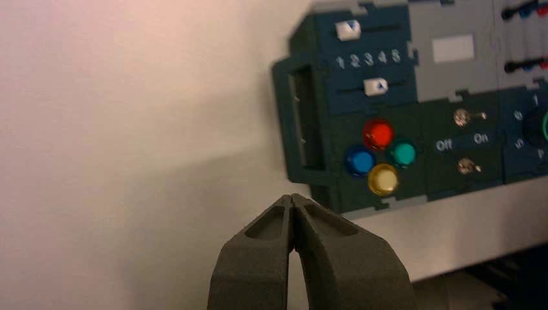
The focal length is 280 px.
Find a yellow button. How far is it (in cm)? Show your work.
Pixel: (383, 179)
Endpoints: (383, 163), (383, 196)
Apparent size = 196 − 163 = 33 px
Actual size ≈ 3.4 cm
Distance = focal length × actual size / apparent size = 280 × 3.4 / 33 = 28.8 cm
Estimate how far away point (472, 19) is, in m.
0.292
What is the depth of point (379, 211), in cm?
29.5
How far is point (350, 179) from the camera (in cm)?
28.5
